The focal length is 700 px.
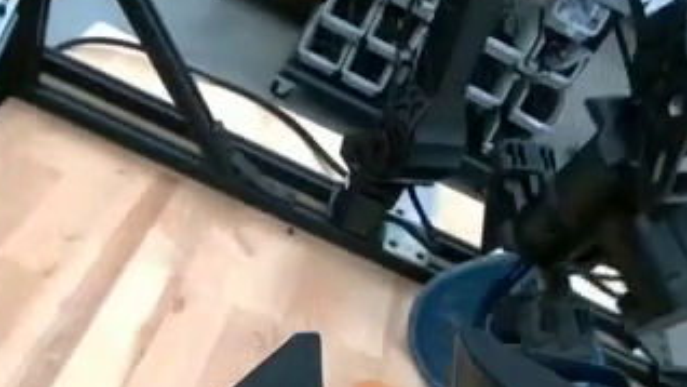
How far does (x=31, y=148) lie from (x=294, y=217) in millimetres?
258

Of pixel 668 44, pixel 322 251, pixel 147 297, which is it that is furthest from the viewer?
pixel 322 251

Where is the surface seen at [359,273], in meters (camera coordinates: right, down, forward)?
(0.015, 0.081, 0.701)

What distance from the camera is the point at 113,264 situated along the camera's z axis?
22.88 inches

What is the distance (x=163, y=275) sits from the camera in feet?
1.954

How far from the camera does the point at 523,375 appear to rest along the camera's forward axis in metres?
0.086

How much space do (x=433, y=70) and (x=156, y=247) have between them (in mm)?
287

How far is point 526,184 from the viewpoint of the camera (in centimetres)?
57.5

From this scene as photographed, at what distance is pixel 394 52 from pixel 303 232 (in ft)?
5.732

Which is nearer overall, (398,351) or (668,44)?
(668,44)

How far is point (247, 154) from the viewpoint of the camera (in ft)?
2.390

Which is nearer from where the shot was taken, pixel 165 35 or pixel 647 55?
pixel 647 55

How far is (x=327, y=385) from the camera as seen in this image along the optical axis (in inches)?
22.80

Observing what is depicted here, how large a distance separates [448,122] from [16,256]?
15.00 inches

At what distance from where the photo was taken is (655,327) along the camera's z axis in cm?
44.0

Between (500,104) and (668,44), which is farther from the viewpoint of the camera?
(500,104)

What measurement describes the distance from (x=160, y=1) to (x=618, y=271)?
242.8 centimetres

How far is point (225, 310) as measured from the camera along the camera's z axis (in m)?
0.596

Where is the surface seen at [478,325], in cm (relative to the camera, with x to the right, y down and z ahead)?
(13.0, 12.9, 67.5)

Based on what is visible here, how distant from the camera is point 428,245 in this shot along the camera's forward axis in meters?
0.738

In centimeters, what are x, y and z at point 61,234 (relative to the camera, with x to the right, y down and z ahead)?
(-24.0, 3.5, 58.1)

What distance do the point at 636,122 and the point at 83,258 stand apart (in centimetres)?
43.2

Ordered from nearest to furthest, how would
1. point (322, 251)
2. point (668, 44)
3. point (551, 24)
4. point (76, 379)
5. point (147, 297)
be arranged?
1. point (668, 44)
2. point (76, 379)
3. point (147, 297)
4. point (322, 251)
5. point (551, 24)
